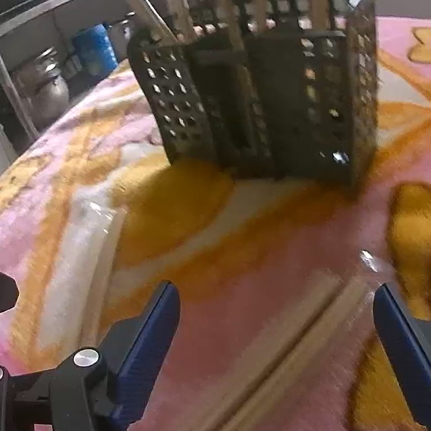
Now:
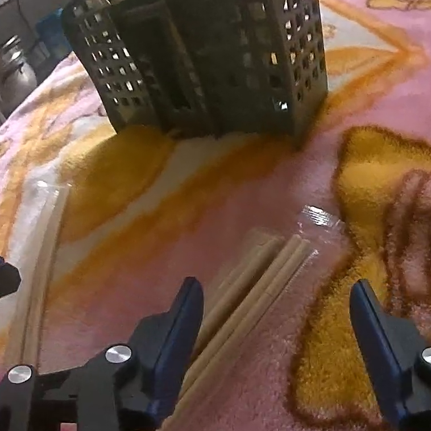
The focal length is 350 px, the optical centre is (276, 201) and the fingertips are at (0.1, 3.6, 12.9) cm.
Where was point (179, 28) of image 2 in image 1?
[254, 77]
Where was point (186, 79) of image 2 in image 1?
[252, 124]
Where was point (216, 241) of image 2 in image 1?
[280, 281]
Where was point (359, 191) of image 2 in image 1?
[409, 242]
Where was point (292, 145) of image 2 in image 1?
[348, 195]
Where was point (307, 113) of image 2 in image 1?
[362, 166]
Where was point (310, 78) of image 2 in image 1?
[366, 134]
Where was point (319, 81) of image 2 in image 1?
[372, 136]
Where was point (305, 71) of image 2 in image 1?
[364, 128]
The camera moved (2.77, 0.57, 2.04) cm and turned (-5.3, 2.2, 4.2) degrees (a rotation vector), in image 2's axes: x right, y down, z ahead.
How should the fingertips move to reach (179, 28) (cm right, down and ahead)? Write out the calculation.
In image 1: (254, 77)
Lens distortion: too large to triangulate
Estimated depth ≈ 17.8 cm
Right of the camera ≈ -5.6 cm
Down from the camera ≈ -10.0 cm
From the fingertips = (right, down, depth) - fingertips = (-5.6, -10.0, 17.8) - (0.1, 3.6, 12.9) = (-5.7, -13.6, 4.9) cm
Would closing now pinch that exact spot? no
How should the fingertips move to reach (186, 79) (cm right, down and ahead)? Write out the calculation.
In image 1: (252, 124)
Lens distortion: too large to triangulate
Estimated depth ≈ 20.9 cm
Right of the camera ≈ -5.8 cm
Down from the camera ≈ -7.8 cm
From the fingertips = (right, down, depth) - fingertips = (-5.8, -7.8, 20.9) - (0.1, 3.6, 12.9) = (-5.9, -11.4, 8.0) cm
Would closing now pinch that exact spot? no
